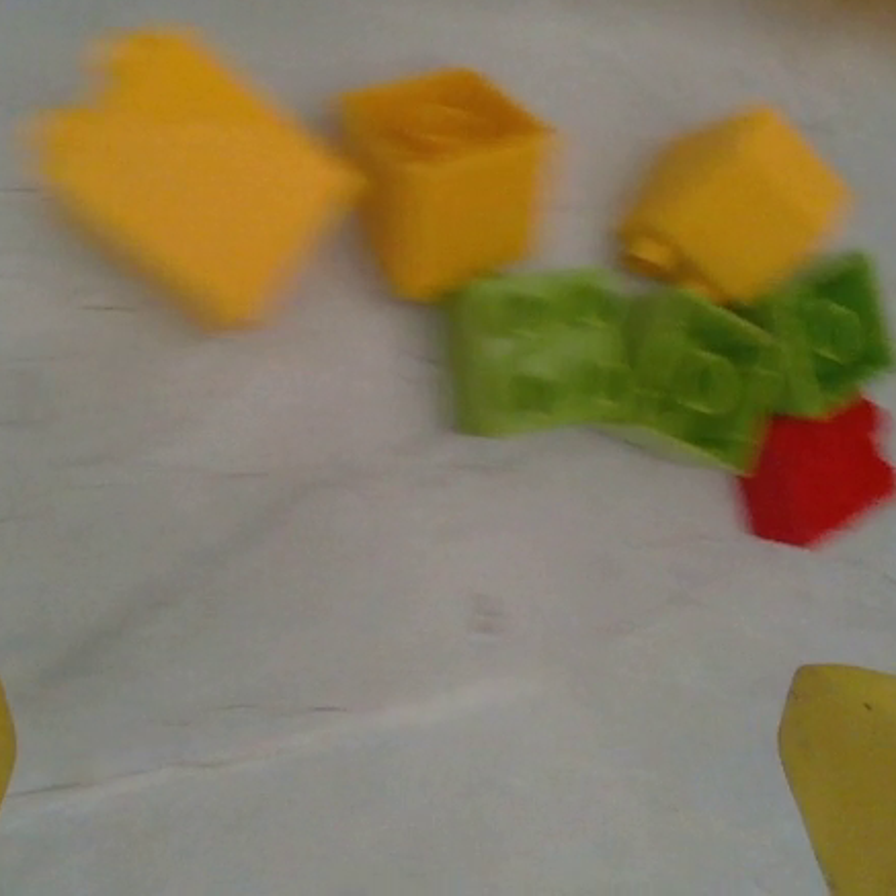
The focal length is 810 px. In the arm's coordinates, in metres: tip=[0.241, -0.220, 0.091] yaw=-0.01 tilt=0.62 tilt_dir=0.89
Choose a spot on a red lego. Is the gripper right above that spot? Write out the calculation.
Red lego: pixel (821, 474)
Where the gripper would land: (243, 592)
Offset right in the image ≈ 0.133 m
Offset up in the image ≈ 0.020 m
Image right, in the arm's axes = (cos(yaw), sin(yaw)) = (cos(-0.01), sin(-0.01)) = (1.000, -0.010)
Image up, in the arm's axes = (-sin(yaw), cos(yaw)) = (0.010, 1.000)
Move = offset right × image right + offset up × image up = 0.133 × (1.000, -0.010) + 0.020 × (0.010, 1.000) = (0.133, 0.019) m
Goal = tip + move = (0.241, -0.220) + (0.133, 0.019) = (0.374, -0.201) m
Length of the move = √(0.133² + 0.019²) = 0.134 m
Lined up (within 0.02 m)? 0.134 ≥ 0.02, so no
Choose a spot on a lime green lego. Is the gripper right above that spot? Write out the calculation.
Lime green lego: pixel (825, 320)
Where the gripper would land: (243, 592)
Offset right in the image ≈ 0.131 m
Offset up in the image ≈ 0.056 m
Image right, in the arm's axes = (cos(yaw), sin(yaw)) = (cos(-0.01), sin(-0.01)) = (1.000, -0.010)
Image up, in the arm's axes = (-sin(yaw), cos(yaw)) = (0.010, 1.000)
Move = offset right × image right + offset up × image up = 0.131 × (1.000, -0.010) + 0.056 × (0.010, 1.000) = (0.132, 0.055) m
Goal = tip + move = (0.241, -0.220) + (0.132, 0.055) = (0.373, -0.165) m
Length of the move = √(0.132² + 0.055²) = 0.143 m
Lined up (within 0.02 m)? 0.143 ≥ 0.02, so no
